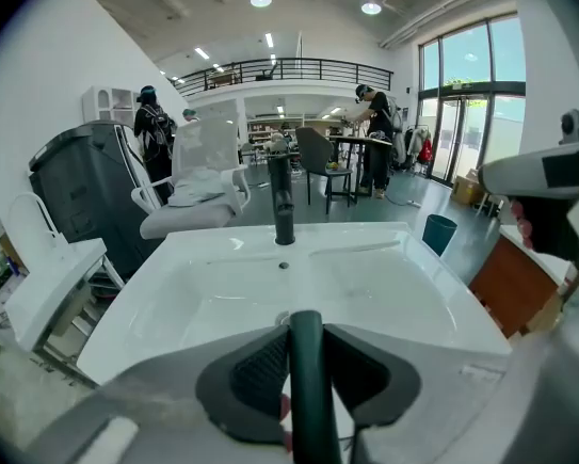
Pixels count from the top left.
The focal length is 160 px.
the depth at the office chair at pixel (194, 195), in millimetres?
Close to 716 mm.

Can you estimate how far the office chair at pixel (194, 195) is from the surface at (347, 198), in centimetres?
Somewhere around 179 cm.

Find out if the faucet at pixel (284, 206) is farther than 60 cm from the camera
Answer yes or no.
no

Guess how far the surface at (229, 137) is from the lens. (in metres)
0.80 m, roughly.

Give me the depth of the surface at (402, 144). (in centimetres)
159 cm.

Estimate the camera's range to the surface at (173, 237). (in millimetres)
That's 407 mm.

